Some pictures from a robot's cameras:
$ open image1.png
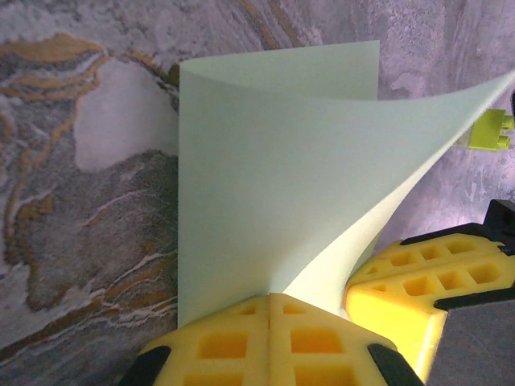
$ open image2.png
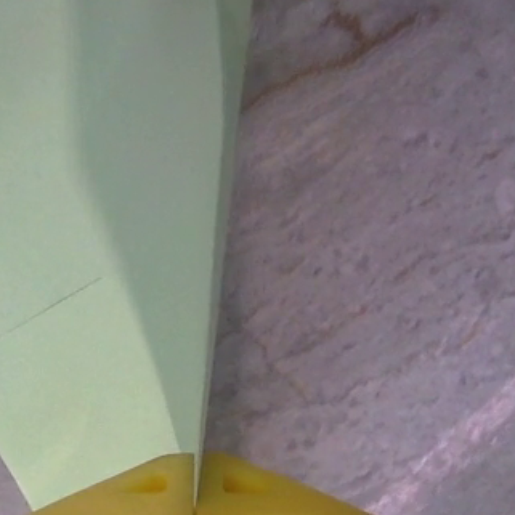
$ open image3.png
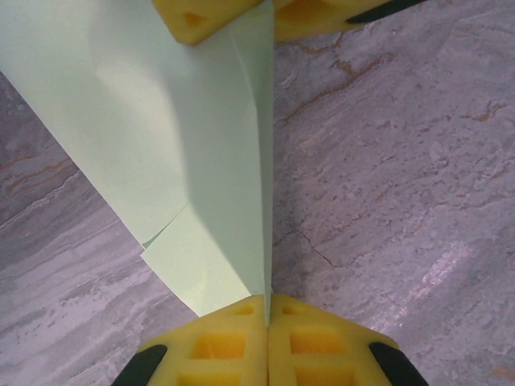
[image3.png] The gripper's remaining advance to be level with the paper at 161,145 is 4 cm.
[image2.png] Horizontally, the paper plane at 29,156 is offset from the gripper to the left.
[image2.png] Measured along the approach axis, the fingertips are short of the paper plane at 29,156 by 4 cm.
